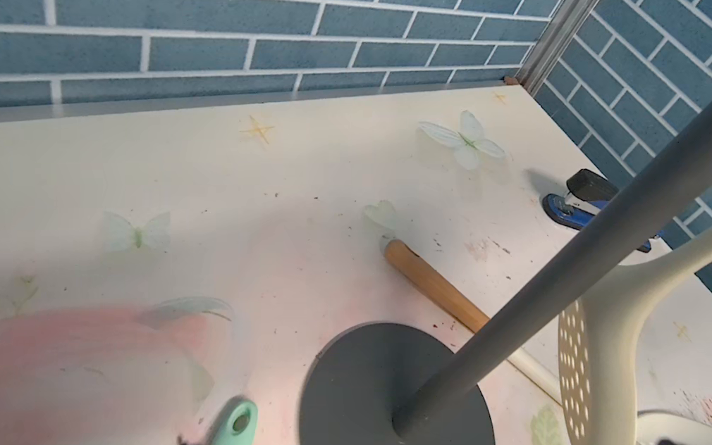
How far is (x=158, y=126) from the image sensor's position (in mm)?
413

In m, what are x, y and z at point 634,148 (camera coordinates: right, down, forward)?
(0.407, -0.100, 0.632)

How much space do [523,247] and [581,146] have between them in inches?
12.56

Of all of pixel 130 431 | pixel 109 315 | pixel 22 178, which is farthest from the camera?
pixel 22 178

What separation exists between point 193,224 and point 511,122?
1.407 ft

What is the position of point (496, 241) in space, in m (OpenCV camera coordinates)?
(0.144, 0.018, 0.465)

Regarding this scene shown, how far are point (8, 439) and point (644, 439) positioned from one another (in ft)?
1.44

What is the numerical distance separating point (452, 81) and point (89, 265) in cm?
49.6

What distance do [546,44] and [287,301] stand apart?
0.56 meters

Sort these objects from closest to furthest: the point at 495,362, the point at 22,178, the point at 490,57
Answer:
1. the point at 495,362
2. the point at 22,178
3. the point at 490,57

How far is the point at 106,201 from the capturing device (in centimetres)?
36.0

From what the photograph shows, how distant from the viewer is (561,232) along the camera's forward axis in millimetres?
511

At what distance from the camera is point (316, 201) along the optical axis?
42.0 cm

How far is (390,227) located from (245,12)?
0.22 meters

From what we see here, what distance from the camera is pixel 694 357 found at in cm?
46.8

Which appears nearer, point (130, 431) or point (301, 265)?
point (130, 431)

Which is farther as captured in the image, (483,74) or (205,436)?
(483,74)

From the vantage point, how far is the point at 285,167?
431 mm

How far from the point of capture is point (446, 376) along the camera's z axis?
10.73 inches

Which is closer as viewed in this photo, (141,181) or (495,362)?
(495,362)

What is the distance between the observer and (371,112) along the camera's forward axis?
0.52 m

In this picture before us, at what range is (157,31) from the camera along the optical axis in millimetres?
405

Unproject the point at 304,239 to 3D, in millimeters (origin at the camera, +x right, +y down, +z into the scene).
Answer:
(-38, 12, 393)
